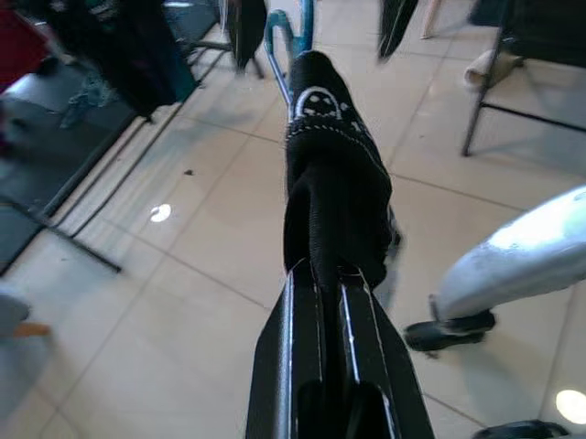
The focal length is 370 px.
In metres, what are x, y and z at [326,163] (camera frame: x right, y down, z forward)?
(0.009, -0.017, 0.115)

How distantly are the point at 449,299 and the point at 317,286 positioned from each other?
527mm

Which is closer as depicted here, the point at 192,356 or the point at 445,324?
the point at 445,324

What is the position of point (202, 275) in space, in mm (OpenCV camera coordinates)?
(-284, 175, 1125)

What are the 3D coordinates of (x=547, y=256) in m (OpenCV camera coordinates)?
(0.249, 0.038, 0.368)

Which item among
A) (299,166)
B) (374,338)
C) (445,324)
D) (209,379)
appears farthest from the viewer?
(209,379)

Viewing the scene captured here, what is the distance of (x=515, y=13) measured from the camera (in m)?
0.881

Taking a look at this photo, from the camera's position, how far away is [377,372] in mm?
64

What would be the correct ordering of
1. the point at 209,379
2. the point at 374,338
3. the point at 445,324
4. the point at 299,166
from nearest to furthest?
the point at 374,338, the point at 299,166, the point at 445,324, the point at 209,379

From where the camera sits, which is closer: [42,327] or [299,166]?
[299,166]

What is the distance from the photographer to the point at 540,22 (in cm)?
86.8

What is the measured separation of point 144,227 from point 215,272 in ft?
1.109

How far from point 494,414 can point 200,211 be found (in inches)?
38.67

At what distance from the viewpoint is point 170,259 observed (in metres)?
1.175

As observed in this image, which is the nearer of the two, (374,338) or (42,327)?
(374,338)

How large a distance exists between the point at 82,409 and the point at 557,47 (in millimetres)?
1489

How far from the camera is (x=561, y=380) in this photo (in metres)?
0.812

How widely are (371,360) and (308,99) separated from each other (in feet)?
0.334

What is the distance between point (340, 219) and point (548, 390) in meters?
0.969

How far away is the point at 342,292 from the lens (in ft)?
0.267

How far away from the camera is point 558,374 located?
818mm

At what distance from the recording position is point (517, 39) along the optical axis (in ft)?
2.857

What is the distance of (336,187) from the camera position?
4.34 inches
